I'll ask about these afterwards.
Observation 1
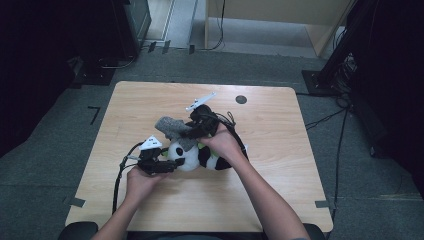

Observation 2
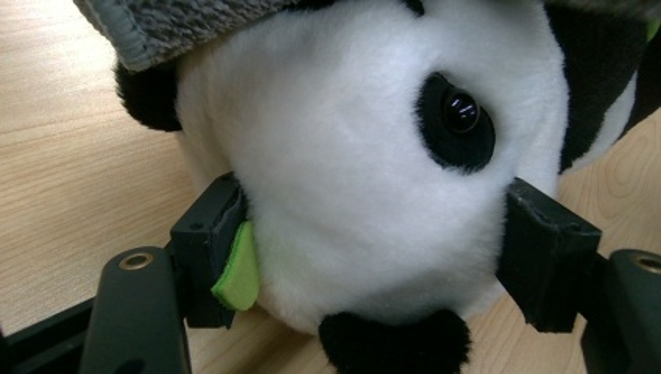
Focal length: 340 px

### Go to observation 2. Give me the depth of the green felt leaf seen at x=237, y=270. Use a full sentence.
Looking through the camera, the green felt leaf seen at x=237, y=270 is about 7.5 centimetres away.

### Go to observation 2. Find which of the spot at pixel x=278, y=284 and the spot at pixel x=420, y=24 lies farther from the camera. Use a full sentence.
Between the spot at pixel x=278, y=284 and the spot at pixel x=420, y=24, the object deeper in the scene is the spot at pixel x=278, y=284.

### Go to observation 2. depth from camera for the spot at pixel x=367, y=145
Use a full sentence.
The camera's distance to the spot at pixel x=367, y=145 comes out to 8.3 centimetres.

